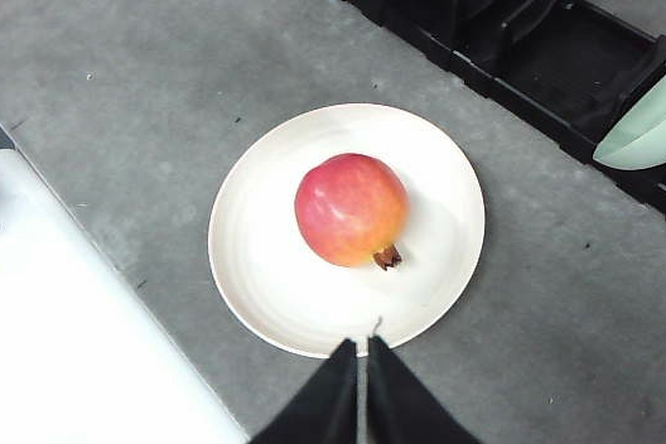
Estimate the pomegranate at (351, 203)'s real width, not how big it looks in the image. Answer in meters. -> 0.076 m
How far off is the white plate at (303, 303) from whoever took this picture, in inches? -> 16.1 in
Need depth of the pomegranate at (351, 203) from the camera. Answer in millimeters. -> 371 mm
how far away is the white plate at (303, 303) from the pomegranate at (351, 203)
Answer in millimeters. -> 87 mm
